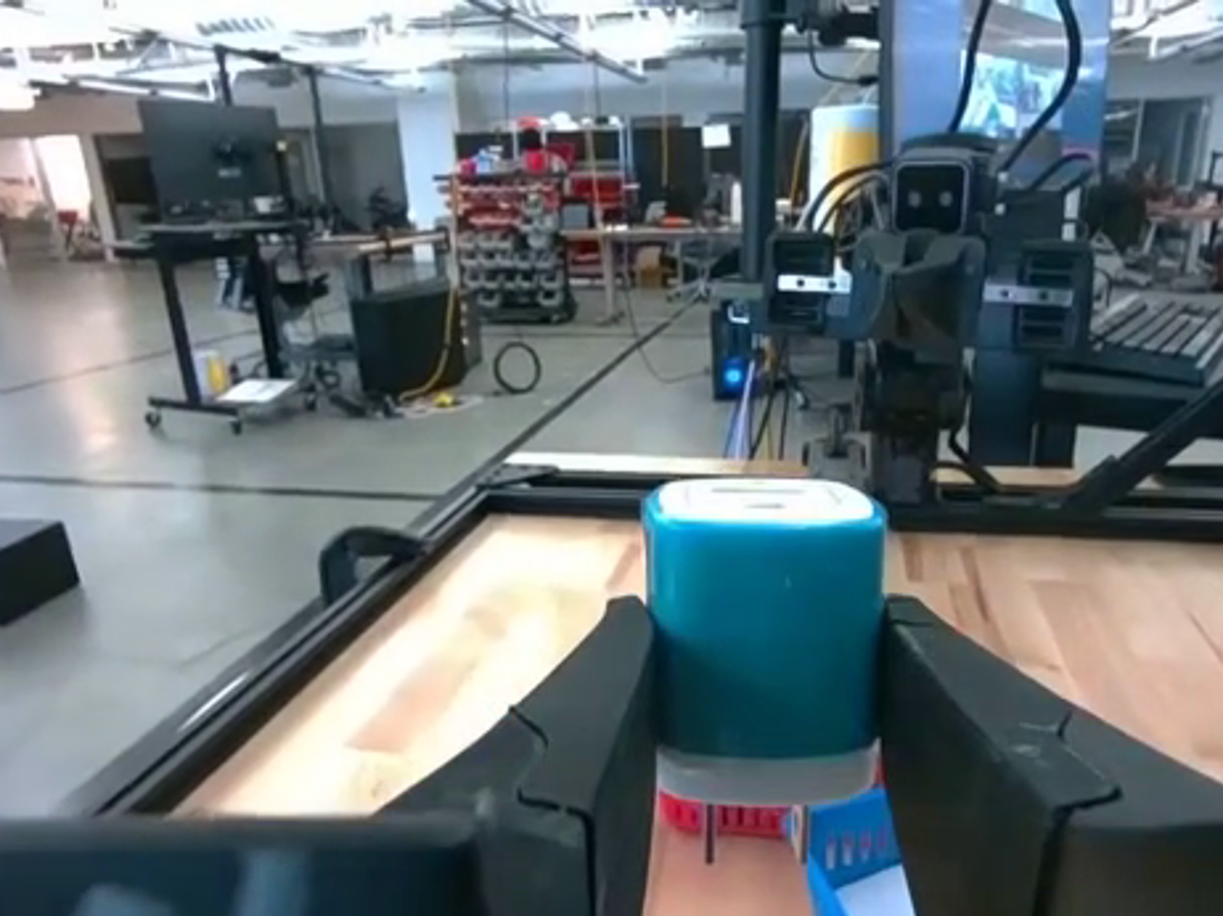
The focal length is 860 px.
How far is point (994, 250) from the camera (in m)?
0.504
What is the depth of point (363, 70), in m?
4.798
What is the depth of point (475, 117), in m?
4.950
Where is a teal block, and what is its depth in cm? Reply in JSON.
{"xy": [763, 631], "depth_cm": 9.5}
